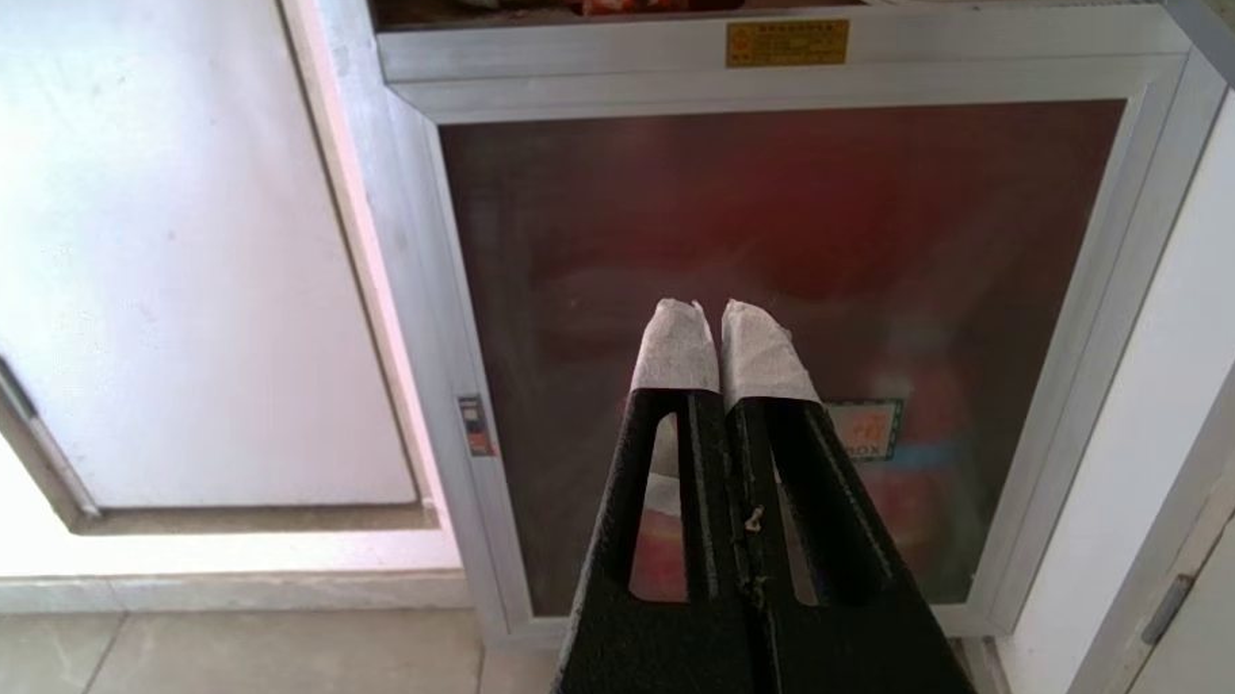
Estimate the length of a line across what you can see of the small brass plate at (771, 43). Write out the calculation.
Physical span ≈ 9.3 cm
Endpoints: (726, 45), (846, 41)
Span in the image = sqrt((846 - 726)^2 + (45 - 41)^2) = 120 px
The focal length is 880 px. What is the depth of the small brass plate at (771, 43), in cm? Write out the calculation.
Distance = focal length * physical span / span in the image = 880 * 9.3 / 120 = 68.2 cm
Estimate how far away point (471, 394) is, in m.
0.90
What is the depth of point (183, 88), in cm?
92.4
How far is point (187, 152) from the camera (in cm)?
97.2
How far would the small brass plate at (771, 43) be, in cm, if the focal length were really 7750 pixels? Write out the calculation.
Distance = focal length * physical span / span in the image = 7750 * 9.3 / 120 = 600.6 cm
